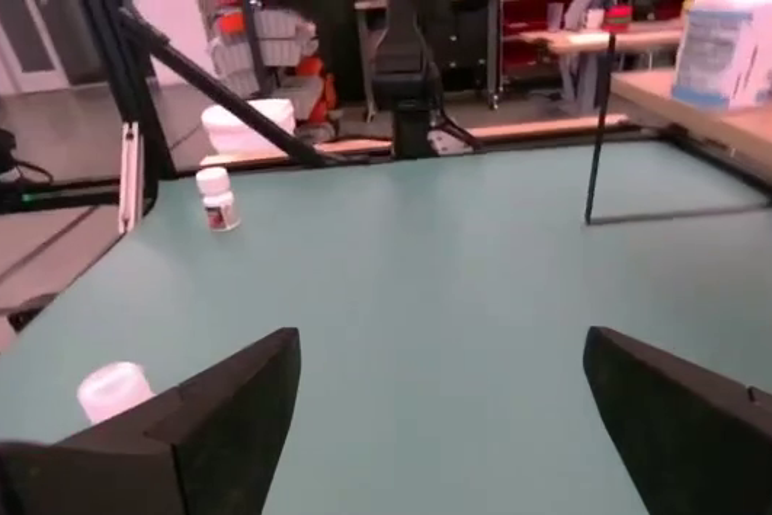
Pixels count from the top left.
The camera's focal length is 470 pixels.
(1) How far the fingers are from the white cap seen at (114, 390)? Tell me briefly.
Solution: 219 millimetres, roughly.
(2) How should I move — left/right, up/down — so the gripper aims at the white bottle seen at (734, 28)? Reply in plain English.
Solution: 185 millimetres right and 89 millimetres up to line up with the white bottle seen at (734, 28).
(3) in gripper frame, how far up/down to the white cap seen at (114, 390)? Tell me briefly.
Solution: Move the gripper 95 millimetres down.
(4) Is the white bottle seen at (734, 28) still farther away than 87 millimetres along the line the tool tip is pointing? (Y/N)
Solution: Y
